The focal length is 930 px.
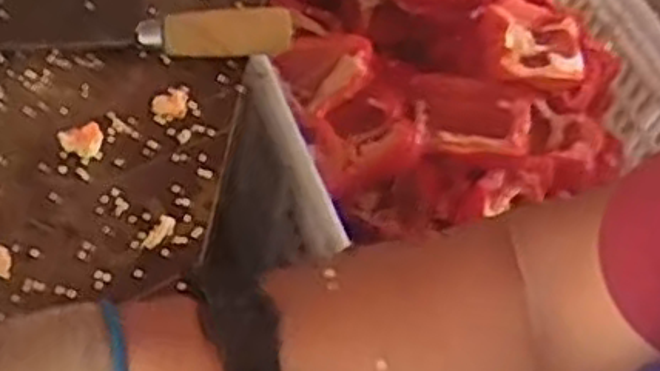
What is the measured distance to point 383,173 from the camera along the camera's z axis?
71.8cm

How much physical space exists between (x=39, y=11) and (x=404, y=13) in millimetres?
317

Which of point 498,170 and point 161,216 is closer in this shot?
point 161,216

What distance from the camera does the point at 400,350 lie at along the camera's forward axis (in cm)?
36.1

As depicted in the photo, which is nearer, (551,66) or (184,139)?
(184,139)

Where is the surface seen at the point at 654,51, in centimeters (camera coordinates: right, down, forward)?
(27.2, -11.4, 81.1)

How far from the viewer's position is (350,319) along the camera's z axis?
14.15 inches

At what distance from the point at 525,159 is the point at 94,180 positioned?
34.8cm

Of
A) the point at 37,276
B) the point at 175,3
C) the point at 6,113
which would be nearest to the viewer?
the point at 37,276

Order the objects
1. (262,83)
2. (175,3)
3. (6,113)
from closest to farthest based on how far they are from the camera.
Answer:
(6,113), (175,3), (262,83)

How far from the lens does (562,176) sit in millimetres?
759

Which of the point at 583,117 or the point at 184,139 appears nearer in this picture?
the point at 184,139

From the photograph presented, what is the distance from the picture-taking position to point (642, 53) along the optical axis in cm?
83.1

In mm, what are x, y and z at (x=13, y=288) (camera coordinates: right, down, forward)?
(-173, 57, 500)

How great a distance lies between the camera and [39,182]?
544 mm

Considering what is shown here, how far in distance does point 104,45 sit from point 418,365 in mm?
334

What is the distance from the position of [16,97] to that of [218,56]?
13.4cm

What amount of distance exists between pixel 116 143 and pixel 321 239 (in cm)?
17.2

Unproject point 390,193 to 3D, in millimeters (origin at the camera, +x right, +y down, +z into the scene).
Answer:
(45, 5, 716)

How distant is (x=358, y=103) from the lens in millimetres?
748

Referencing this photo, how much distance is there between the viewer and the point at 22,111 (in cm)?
56.8

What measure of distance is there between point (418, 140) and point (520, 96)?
102 millimetres

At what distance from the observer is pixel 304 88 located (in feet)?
2.446
